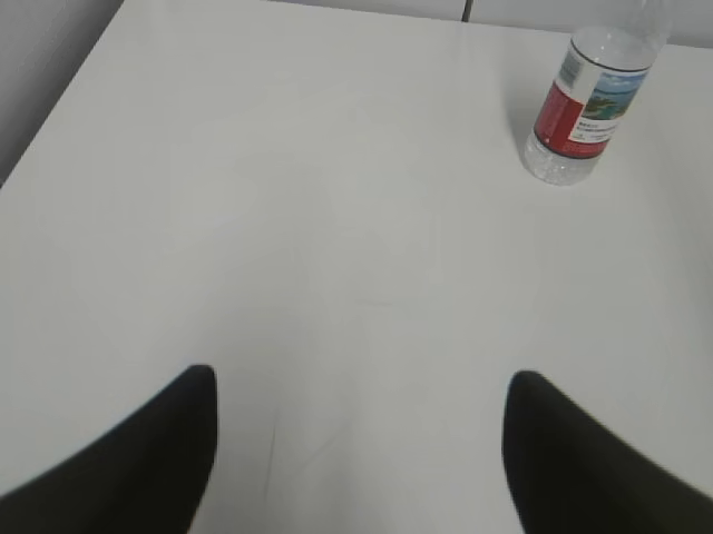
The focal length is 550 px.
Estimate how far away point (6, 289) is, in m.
0.378
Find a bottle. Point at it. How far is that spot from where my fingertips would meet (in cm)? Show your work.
Where the fingertips would meet: at (368, 410), depth ≈ 12.0 cm
Bottle: at (609, 58), depth ≈ 39.9 cm
Forward = object depth - fingertip depth = 39.9 - 12.0 = 27.9 cm
Right of the fingertips ≈ 18.0 cm
Down from the fingertips ≈ -17.3 cm
Total distance = √(forward² + right² + down²) = √(27.9² + 18.0² + (-17.3)²) = 37.4 cm
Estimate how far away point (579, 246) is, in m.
0.447
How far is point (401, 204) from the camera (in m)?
0.462
